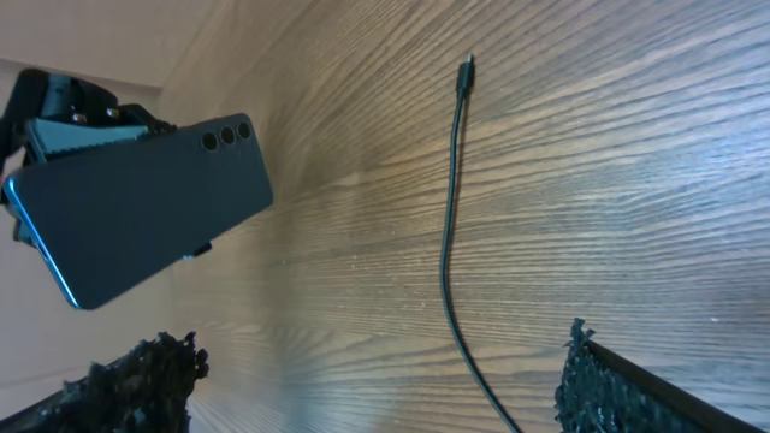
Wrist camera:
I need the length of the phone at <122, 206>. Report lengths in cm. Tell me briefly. It's 15.4 centimetres long.
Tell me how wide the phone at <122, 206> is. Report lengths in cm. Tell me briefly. Best guess: 7.4 centimetres.
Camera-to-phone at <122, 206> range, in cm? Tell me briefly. Roughly 21.0 centimetres.
